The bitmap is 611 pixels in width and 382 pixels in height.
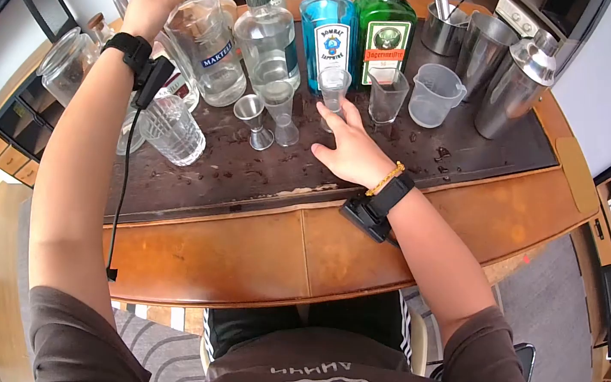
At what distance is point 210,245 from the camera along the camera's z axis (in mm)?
365

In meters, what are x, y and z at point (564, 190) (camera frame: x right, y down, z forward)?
(0.515, 0.006, 0.335)

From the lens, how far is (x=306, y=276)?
337 mm

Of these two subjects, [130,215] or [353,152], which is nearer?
[353,152]

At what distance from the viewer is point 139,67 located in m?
0.231

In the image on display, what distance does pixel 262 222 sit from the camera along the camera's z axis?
370 mm

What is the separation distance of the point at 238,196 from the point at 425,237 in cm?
26.8

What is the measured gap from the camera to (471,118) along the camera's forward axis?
414 mm

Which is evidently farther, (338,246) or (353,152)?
(338,246)

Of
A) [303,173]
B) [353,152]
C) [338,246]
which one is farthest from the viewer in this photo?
[303,173]

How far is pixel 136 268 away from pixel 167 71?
306 mm

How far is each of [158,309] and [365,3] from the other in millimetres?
1027

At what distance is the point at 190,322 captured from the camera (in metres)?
0.741

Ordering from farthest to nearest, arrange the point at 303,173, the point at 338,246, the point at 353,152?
the point at 303,173, the point at 338,246, the point at 353,152

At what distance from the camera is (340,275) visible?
0.336 meters

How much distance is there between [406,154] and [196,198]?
346 millimetres

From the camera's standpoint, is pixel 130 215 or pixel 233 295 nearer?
pixel 233 295

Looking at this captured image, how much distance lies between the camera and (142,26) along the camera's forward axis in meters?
0.206

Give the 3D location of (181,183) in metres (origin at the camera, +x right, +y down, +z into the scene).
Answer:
(-0.210, -0.011, 0.412)

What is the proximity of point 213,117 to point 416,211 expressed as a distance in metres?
0.379

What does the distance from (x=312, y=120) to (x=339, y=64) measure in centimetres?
11.2

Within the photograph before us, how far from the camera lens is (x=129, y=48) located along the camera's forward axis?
7.81 inches

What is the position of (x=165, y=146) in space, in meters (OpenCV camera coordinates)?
(-0.218, -0.068, 0.365)
